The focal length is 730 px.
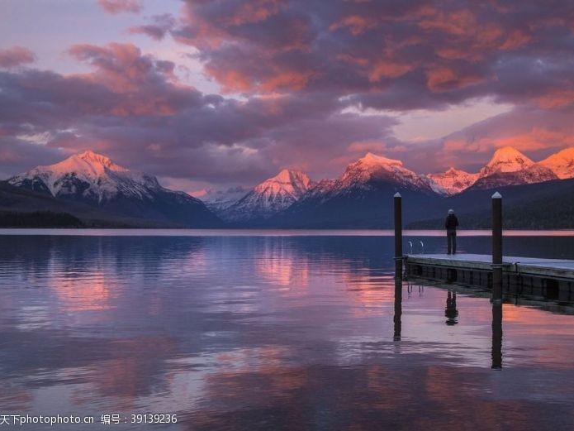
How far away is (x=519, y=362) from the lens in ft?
68.7

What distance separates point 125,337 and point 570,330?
16528 mm

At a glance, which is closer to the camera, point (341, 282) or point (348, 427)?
point (348, 427)

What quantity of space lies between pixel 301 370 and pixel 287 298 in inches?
789

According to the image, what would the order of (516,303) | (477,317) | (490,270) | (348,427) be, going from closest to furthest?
(348,427) < (477,317) < (516,303) < (490,270)

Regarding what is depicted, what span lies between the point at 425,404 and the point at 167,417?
5.75 meters

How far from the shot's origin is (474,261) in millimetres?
47967

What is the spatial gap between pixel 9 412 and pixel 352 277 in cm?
4005

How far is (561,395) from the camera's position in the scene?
16.9 m

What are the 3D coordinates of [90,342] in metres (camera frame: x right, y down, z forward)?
(-6.75, 4.34, 25.10)

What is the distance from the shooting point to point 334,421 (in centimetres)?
1521

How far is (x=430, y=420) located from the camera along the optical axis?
15.1m

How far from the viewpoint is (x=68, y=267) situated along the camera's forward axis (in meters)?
65.3

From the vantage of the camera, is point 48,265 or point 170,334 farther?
point 48,265

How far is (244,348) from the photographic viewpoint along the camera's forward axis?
23.7m

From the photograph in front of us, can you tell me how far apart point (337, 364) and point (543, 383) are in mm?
5698

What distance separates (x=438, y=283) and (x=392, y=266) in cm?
1763

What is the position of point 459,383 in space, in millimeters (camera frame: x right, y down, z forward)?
(4363, 4239, 18271)

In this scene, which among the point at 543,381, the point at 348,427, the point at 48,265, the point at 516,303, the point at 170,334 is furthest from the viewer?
the point at 48,265

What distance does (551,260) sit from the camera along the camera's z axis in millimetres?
48014

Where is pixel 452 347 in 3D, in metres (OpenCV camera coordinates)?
(5.39, 4.31, 23.58)

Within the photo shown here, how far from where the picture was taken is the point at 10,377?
19.4 m

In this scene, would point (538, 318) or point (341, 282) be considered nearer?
point (538, 318)
